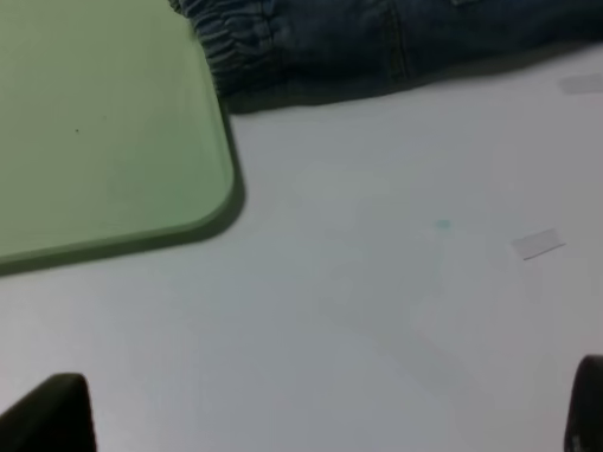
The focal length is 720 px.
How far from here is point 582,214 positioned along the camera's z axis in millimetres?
399

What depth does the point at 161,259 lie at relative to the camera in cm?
37.4

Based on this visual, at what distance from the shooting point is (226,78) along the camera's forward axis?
0.42 metres

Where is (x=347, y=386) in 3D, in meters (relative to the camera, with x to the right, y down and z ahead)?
(0.022, 0.077, 0.343)

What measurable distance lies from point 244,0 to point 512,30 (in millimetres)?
164

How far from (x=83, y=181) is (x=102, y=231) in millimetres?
35

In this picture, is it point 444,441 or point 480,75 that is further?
point 480,75

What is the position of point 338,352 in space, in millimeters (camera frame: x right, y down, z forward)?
(18, 62, 351)

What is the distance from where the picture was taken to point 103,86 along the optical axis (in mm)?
432

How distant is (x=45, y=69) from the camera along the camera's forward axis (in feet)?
1.43

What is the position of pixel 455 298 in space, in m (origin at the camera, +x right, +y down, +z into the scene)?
(0.079, 0.037, 0.369)

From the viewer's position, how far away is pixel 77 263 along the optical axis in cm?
37.1

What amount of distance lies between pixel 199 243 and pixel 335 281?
0.07m

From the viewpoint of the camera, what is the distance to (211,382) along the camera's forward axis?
34.1 centimetres

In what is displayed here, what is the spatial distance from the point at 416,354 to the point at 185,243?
132 millimetres

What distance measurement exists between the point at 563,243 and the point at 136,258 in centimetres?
22.6

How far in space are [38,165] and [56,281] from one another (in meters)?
0.07

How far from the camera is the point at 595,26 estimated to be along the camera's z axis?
18.22 inches

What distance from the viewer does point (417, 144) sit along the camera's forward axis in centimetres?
42.0
